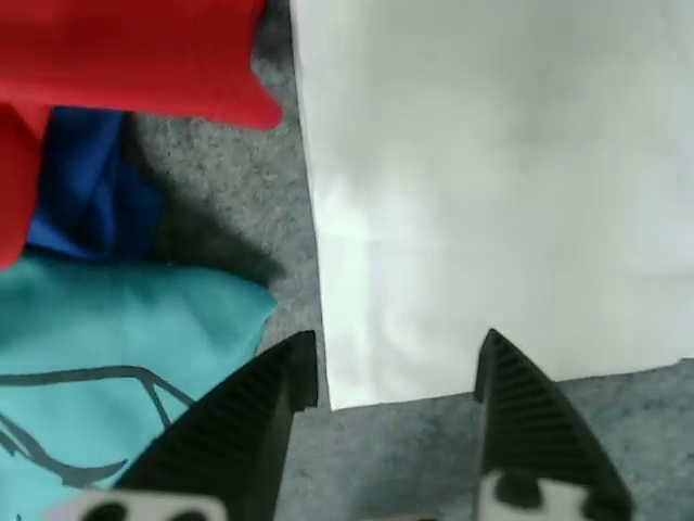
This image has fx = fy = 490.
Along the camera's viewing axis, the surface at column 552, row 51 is 15.5 cm out.
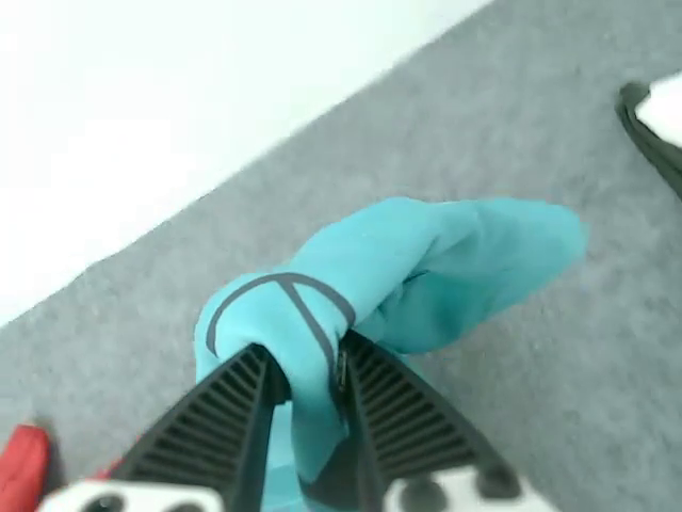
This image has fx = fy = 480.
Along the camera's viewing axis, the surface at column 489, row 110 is 48.0 cm out.
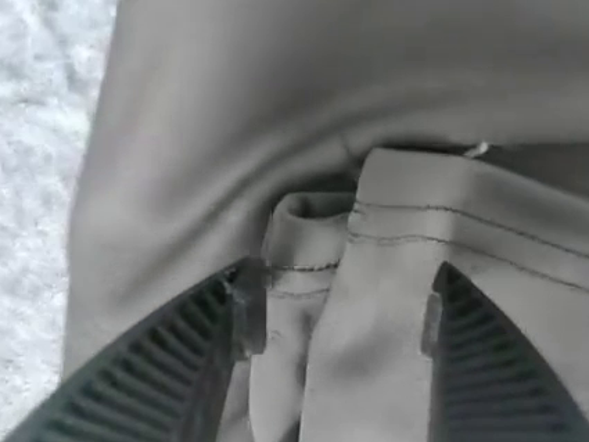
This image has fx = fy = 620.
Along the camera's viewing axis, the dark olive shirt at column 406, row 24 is 12.8 cm out.
